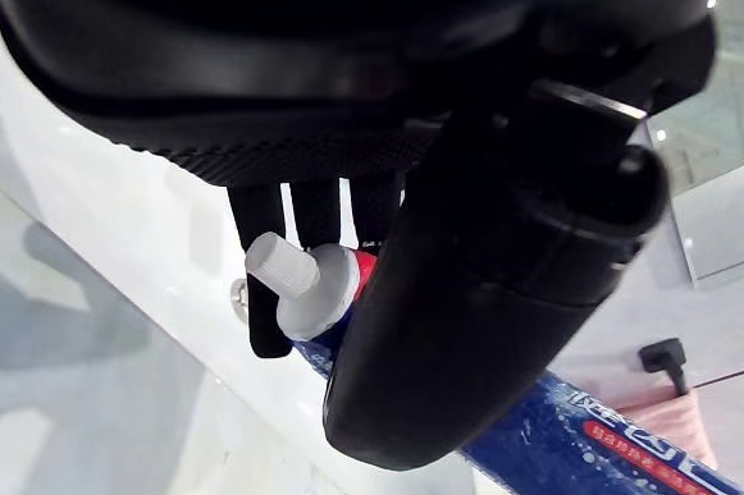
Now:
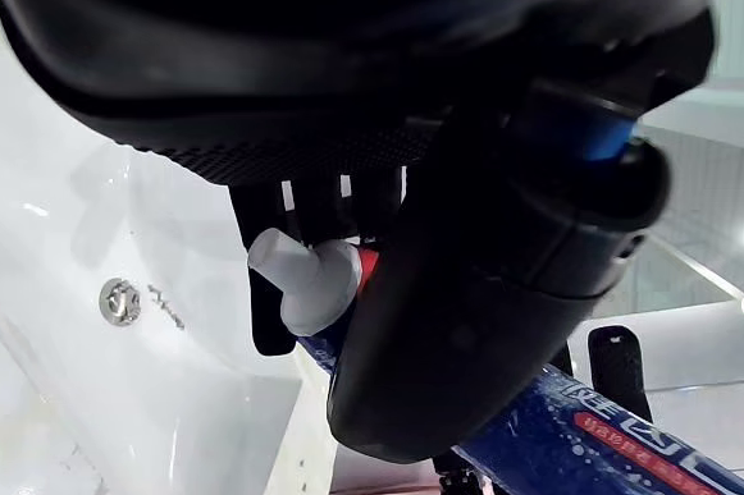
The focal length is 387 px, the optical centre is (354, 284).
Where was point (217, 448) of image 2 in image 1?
hidden
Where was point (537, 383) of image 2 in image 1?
on the gripper
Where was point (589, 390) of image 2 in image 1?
on the gripper
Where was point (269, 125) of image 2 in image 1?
on the gripper
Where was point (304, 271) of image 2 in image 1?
moved
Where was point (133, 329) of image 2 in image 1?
hidden
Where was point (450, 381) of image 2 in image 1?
on the gripper
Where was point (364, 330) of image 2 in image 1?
on the gripper
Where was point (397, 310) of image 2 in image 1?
on the gripper
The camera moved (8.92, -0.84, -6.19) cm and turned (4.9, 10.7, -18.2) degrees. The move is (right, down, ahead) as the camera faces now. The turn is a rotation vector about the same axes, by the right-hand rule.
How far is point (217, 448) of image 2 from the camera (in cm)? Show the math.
Same point in image 1: hidden, so can't triangulate
Depth by eye ≈ 49.0 cm
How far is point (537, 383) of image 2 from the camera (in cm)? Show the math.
Same point in image 1: it moves with the camera, so can't triangulate
Depth by eye ≈ 8.9 cm
